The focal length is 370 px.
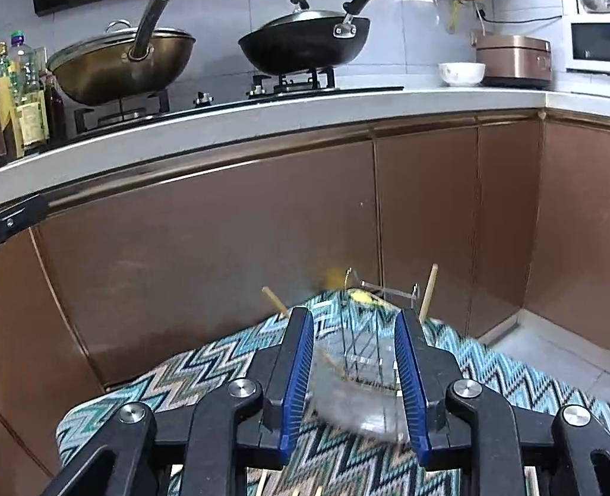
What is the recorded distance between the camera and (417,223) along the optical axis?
28.54 inches

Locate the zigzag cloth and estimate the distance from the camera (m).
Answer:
[203,379], 0.492 m

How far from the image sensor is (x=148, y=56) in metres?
0.559

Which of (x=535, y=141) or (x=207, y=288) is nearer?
(x=207, y=288)

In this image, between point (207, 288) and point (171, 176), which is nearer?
point (171, 176)

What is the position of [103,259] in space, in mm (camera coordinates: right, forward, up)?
(-296, 477, -20)

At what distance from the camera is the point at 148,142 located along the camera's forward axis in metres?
0.449

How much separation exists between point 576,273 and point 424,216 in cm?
58.0

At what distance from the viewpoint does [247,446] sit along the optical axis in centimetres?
7.1

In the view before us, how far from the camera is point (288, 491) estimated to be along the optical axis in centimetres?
32.2

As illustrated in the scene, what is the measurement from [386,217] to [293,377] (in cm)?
61.9

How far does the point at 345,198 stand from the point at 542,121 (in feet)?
2.227

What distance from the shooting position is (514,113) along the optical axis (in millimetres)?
764

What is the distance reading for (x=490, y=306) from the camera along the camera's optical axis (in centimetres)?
98.5

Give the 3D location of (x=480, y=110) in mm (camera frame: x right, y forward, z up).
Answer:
(385, 703, 304)

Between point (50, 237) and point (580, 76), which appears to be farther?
point (580, 76)

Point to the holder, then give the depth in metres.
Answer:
[372, 359], 0.356 metres

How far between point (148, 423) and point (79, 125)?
78.7 centimetres

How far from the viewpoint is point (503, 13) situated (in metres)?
1.232
